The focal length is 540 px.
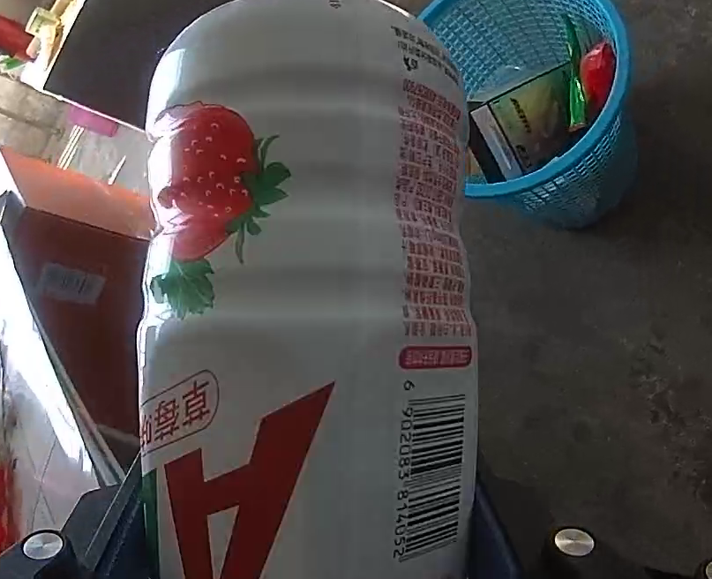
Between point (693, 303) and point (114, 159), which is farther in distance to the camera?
point (114, 159)

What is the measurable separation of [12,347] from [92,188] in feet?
2.175

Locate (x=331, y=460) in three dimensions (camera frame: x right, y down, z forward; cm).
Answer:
(-0.3, 2.4, 7.3)

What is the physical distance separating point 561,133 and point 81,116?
160.8 centimetres

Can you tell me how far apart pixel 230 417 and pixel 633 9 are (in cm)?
75.7

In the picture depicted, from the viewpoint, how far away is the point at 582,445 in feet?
1.782

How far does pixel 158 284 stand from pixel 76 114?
1.846 m

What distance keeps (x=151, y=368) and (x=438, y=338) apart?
0.046 metres

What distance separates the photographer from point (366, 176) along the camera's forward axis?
82mm

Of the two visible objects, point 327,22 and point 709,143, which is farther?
point 709,143

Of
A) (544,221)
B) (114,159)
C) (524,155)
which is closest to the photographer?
(524,155)

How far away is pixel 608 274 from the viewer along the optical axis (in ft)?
1.855

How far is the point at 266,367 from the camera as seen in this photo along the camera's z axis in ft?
0.247

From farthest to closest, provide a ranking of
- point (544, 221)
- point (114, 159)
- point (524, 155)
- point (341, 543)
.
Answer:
point (114, 159) → point (544, 221) → point (524, 155) → point (341, 543)

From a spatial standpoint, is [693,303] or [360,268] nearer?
[360,268]

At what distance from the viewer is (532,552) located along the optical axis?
76 millimetres

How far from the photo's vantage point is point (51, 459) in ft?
0.885

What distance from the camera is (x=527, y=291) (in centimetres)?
62.7

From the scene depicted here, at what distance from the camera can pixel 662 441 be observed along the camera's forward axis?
48.6cm

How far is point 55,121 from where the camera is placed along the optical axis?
6.616 feet

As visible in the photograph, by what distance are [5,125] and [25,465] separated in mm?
2171

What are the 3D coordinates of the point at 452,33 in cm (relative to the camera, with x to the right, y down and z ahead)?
(11.0, -27.9, 54.3)

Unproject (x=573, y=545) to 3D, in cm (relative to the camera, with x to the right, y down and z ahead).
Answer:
(3.5, 3.9, 7.3)
